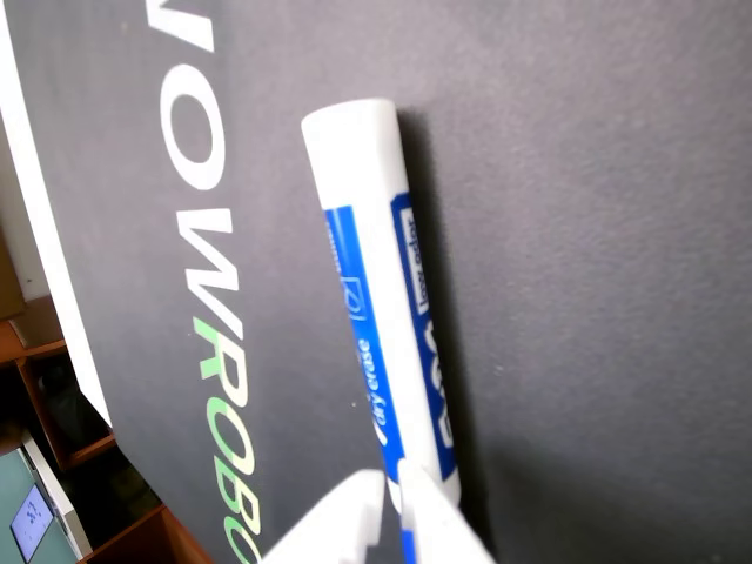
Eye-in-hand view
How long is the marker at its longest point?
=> 74 mm
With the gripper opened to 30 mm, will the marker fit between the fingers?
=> yes
